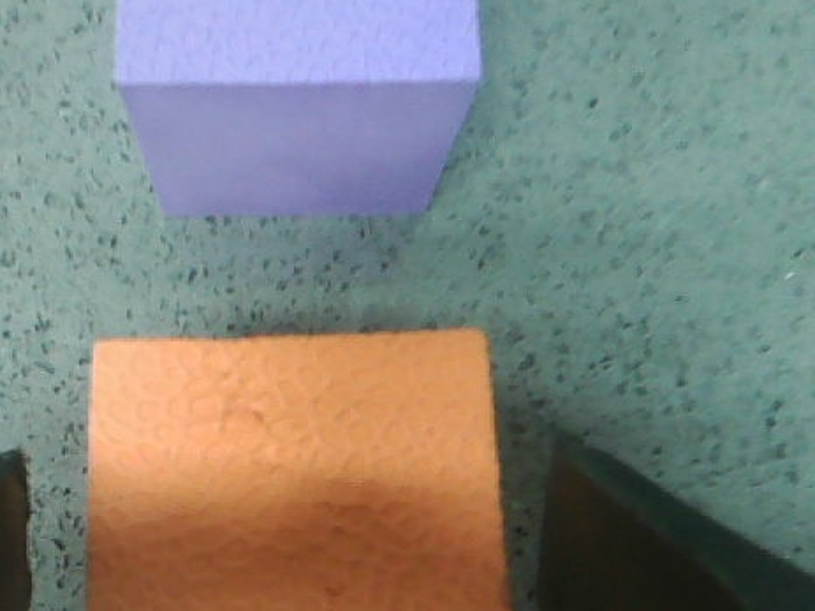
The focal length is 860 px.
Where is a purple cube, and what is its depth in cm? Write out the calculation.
Location: (296, 66)
Edges: (117, 70), (481, 70)
Size in pixels = 481 - 117 = 364 px
True size ≈ 6.0 cm
Distance from the camera = focal length · true size / size in pixels = 860 · 6.0 / 364 = 14.2 cm
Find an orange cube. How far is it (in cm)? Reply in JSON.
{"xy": [296, 541], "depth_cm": 12.2}
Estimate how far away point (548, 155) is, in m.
0.20
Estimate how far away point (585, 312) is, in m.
0.19
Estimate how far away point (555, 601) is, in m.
0.10
